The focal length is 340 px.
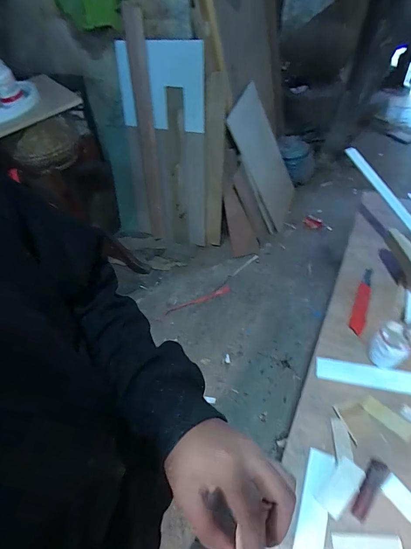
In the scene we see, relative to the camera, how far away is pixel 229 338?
161.1 centimetres

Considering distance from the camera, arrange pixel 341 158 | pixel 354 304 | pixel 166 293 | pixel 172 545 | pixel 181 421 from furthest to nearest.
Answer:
pixel 341 158
pixel 166 293
pixel 172 545
pixel 354 304
pixel 181 421

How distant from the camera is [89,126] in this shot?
2060mm

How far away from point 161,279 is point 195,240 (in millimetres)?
334

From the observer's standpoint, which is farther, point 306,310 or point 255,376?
point 306,310

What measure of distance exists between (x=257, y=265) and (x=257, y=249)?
0.107 meters

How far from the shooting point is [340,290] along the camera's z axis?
82.7 cm

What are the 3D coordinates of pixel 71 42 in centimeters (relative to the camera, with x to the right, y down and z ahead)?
(-68.1, -117.5, 172.2)

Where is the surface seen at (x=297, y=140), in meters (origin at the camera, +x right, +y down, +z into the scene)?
(0.623, -0.907, 2.300)

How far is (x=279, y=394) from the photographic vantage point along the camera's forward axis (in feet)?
4.615

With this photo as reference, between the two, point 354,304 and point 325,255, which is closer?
point 354,304

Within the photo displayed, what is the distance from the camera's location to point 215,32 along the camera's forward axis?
1.493m

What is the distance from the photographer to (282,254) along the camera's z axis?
188.9 cm

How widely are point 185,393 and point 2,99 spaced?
1.393 meters

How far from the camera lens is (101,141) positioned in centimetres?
207.0

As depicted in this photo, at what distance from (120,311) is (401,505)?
1.801ft

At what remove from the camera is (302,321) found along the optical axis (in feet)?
5.360

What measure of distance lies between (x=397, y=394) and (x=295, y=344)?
0.903 meters

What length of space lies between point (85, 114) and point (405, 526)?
2.237 metres

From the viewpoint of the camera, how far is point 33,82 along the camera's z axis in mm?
1341

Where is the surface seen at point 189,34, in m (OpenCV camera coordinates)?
(-0.076, -1.111, 1.571)

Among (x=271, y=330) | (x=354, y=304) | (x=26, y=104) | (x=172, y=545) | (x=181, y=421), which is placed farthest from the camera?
(x=271, y=330)
